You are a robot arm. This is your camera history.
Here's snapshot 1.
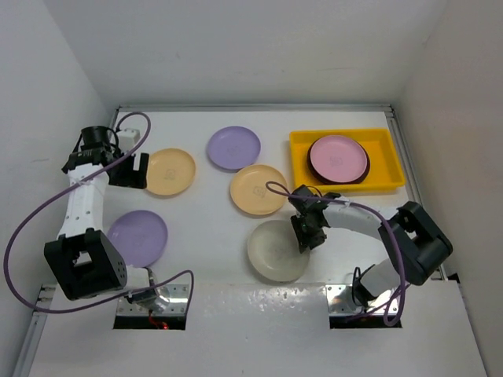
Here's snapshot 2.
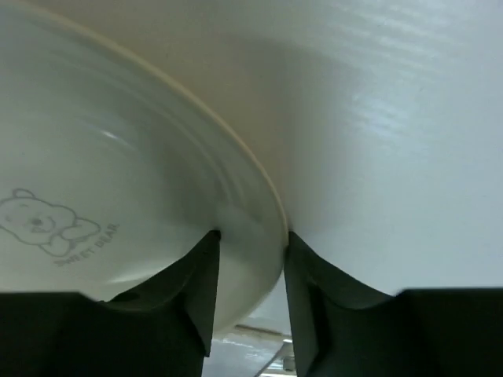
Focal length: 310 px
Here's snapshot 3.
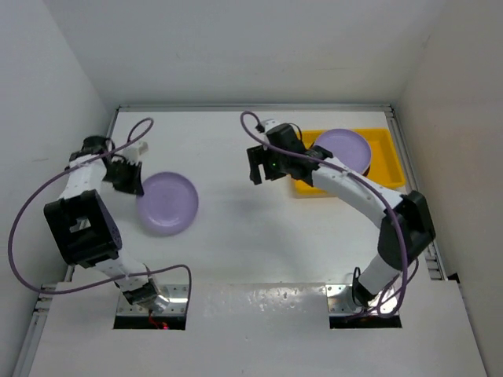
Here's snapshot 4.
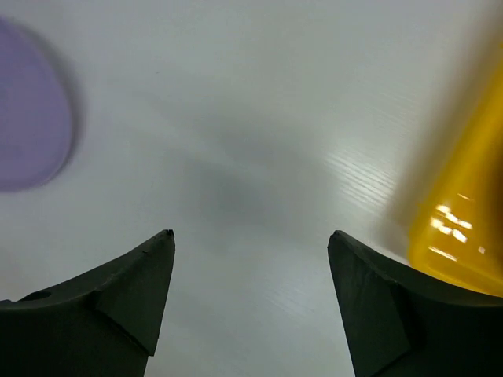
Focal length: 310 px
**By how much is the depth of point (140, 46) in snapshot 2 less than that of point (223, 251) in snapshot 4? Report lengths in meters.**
0.231m

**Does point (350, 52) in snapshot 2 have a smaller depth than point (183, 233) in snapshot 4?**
yep

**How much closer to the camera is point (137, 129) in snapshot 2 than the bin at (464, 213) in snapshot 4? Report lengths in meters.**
0.158m

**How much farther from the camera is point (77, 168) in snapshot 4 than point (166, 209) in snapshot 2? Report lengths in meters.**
0.206m

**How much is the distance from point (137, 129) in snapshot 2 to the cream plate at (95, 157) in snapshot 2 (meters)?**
about 0.023m

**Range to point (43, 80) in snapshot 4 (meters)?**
about 0.337m

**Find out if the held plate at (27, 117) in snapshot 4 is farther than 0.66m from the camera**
nope

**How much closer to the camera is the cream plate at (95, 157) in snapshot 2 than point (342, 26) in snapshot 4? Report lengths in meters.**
0.160m

